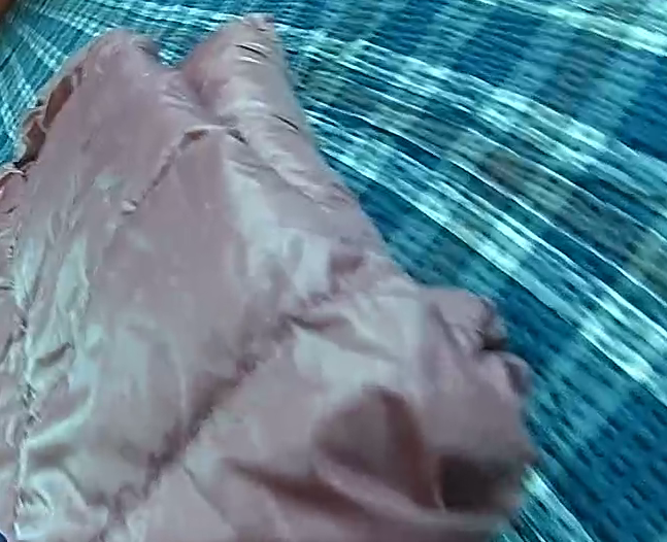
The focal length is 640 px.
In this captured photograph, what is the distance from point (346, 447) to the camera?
73 mm

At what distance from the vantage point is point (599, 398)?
0.316 ft

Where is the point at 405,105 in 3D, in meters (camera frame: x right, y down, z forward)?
(0.020, -0.043, 0.159)

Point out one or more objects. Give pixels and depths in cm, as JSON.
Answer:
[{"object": "jacket", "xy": [177, 404], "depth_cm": 8.9}]

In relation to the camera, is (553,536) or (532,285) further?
(532,285)

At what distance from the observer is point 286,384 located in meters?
0.079

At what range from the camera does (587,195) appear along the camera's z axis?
115 millimetres

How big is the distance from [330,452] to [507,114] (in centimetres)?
9.4

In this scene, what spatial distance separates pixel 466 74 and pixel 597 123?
0.040 meters

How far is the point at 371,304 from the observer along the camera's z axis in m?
0.083

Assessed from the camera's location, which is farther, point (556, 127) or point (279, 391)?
point (556, 127)

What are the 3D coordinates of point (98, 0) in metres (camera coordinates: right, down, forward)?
(-0.178, -0.231, 0.462)

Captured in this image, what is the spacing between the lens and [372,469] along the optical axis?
0.073 m

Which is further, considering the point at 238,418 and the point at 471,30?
the point at 471,30

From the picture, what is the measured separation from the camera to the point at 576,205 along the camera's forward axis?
0.379ft

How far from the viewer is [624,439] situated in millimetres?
90

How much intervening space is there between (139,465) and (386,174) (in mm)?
93
